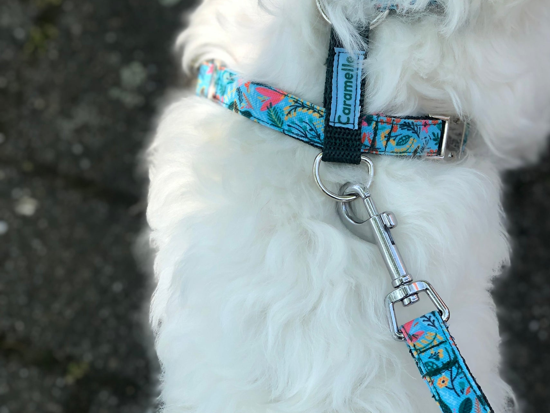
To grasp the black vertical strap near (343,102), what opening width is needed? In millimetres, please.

17 millimetres

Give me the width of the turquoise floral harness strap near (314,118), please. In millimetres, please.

18 millimetres

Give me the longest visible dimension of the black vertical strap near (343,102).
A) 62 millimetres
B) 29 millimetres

A

